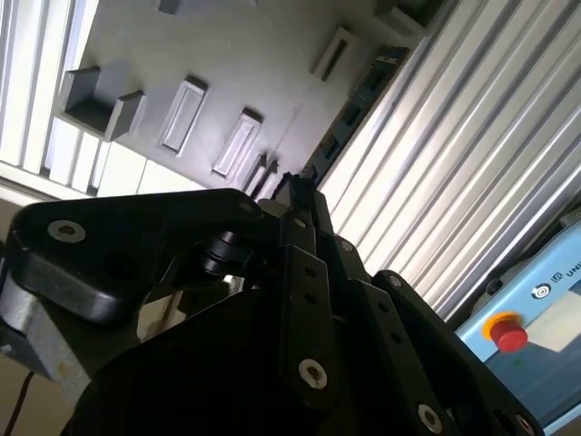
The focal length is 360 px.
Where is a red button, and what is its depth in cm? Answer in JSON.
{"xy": [509, 336], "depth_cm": 31.9}
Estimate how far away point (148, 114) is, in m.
0.28
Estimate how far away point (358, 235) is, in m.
0.34
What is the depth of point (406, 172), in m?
0.31
